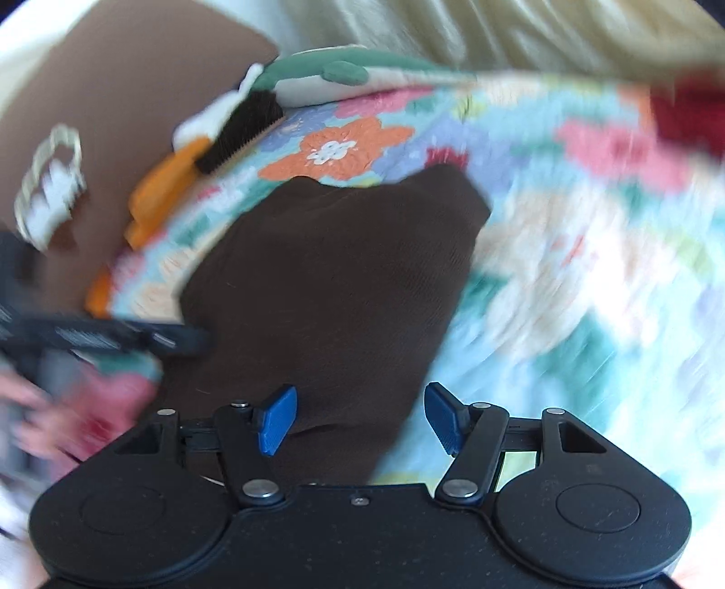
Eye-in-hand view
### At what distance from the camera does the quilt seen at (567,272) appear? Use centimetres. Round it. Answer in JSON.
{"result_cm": 18}

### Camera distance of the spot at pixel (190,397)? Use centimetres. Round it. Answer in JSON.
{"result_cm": 19}

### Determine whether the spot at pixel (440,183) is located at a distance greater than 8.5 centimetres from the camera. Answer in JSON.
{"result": true}

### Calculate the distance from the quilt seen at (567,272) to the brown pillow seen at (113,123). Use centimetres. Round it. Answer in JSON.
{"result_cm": 54}

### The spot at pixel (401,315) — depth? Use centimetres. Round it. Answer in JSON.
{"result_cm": 17}

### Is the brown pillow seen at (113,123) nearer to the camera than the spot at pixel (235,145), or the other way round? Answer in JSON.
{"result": "brown pillow seen at (113,123)"}

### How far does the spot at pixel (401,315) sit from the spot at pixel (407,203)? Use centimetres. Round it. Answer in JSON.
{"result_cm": 7}

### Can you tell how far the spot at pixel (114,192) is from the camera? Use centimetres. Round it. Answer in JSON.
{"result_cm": 35}

